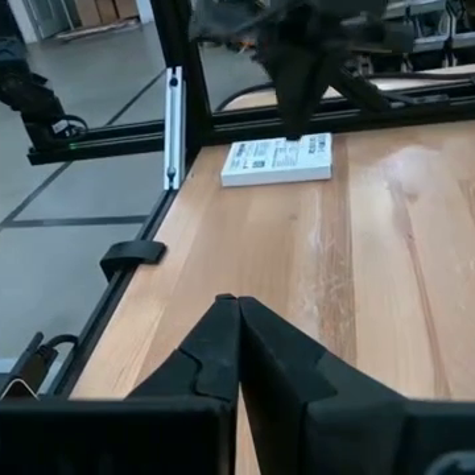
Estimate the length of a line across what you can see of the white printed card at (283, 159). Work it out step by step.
True span ≈ 11.3 cm
Opposite edges: (225, 164), (331, 156)
Span in the image = √((331 − 225)² + (164 − 156)²) = 106 px
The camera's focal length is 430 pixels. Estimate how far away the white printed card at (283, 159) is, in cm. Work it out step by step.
Depth = focal length × true span / span in the image = 430 × 11.3 / 106 = 45.8 cm
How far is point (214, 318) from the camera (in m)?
0.090
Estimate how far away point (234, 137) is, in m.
0.556
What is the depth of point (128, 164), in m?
2.675
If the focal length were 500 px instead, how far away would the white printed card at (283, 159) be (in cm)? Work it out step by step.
Depth = focal length × true span / span in the image = 500 × 11.3 / 106 = 53.3 cm
